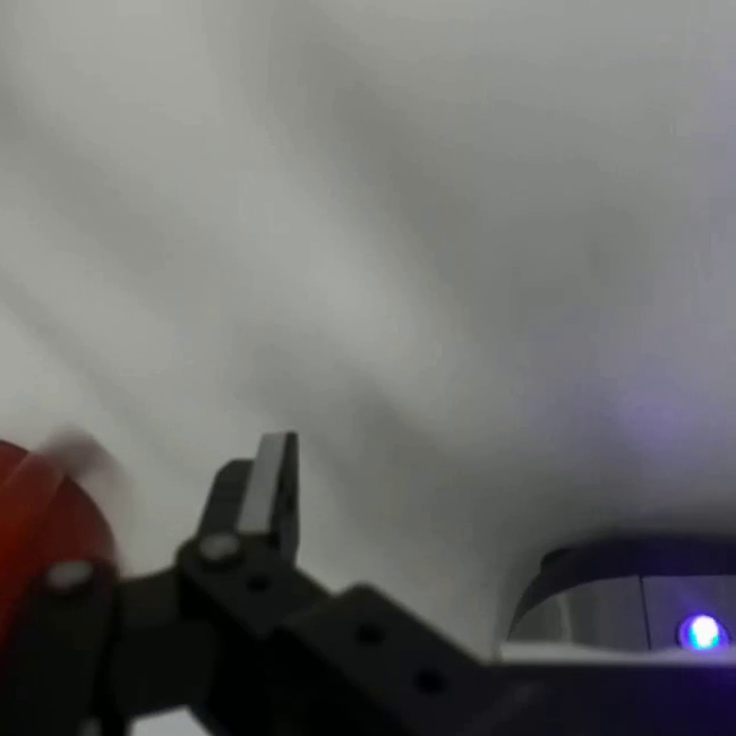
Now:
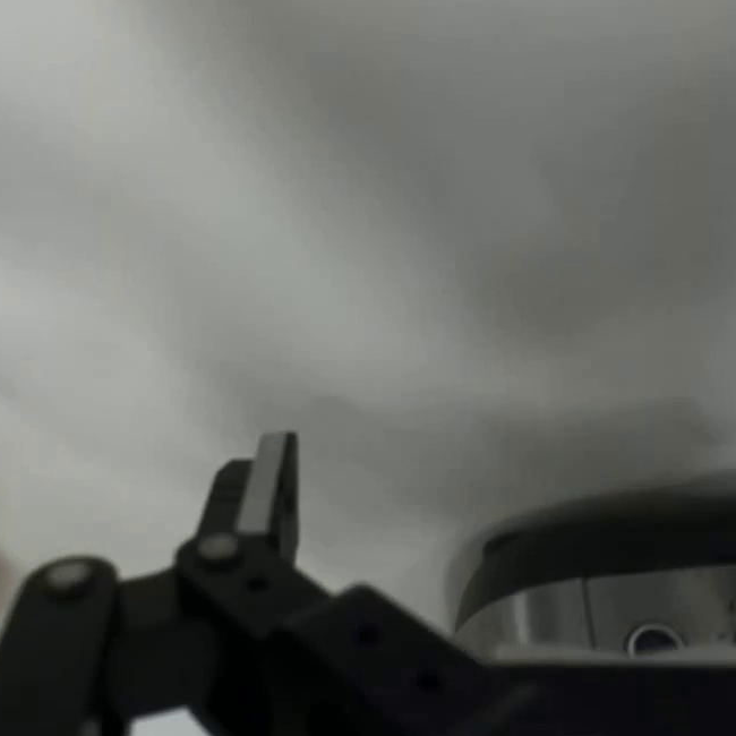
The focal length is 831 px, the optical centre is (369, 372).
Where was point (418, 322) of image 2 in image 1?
[485, 355]
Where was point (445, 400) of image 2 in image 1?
[505, 423]
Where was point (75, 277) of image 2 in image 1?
[228, 319]
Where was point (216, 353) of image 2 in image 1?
[327, 381]
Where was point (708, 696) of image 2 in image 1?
on the gripper
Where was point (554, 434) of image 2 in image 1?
[593, 454]
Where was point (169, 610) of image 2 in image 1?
on the gripper
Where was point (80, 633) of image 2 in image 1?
on the gripper
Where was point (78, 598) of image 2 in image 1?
on the gripper
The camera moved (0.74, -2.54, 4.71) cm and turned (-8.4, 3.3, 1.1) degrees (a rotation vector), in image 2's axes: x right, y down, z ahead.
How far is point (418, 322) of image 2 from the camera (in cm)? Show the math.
In image 1: (485, 355)
Lens distortion: small
Without the rotation = (485, 355) rotated by (8.4, -3.3, -1.1) degrees = (436, 231)
Shift in y = 231 - 322 = -91 px
Pixels from centre = 231 - 372 = -141 px
Depth = (focal length * move down - pixels from centre * move ahead) / shift = (831 * (-2.54) - (-141) * 4.71) / (-91) = (-2110.74 - (-664.11)) / (-91) = -1446.63 / (-91) = 15.9 cm
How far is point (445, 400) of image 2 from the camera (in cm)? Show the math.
In image 1: (505, 423)
Lens distortion: small
Without the rotation = (505, 423) rotated by (8.4, -3.3, -1.1) degrees = (456, 299)
Shift in y = 299 - 400 = -101 px
Pixels from centre = 299 - 372 = -73 px
Depth = (focal length * move down - pixels from centre * move ahead) / shift = (831 * (-2.54) - (-73) * 4.71) / (-101) = (-2110.74 - (-343.83)) / (-101) = -1766.91 / (-101) = 17.5 cm
